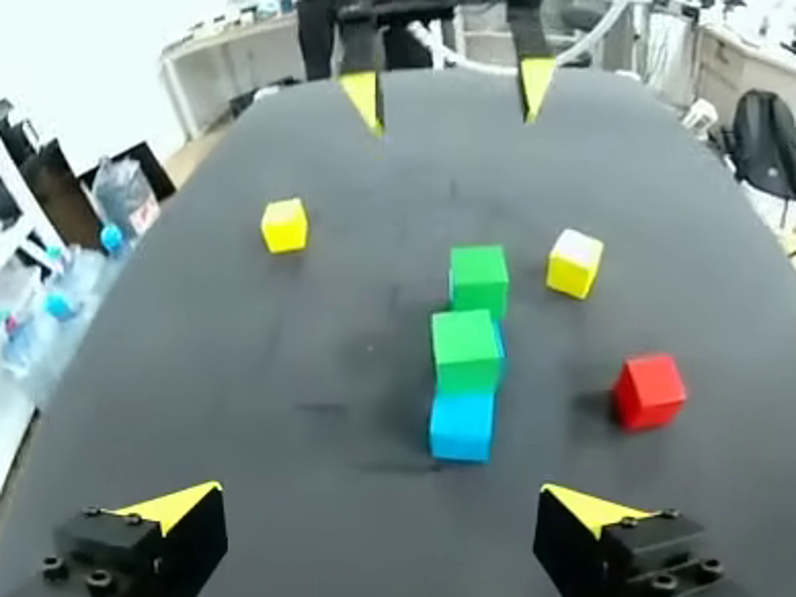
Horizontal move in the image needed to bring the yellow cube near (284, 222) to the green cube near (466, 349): right.
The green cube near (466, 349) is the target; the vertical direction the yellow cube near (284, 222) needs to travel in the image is down.
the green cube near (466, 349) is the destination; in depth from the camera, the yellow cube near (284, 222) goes closer
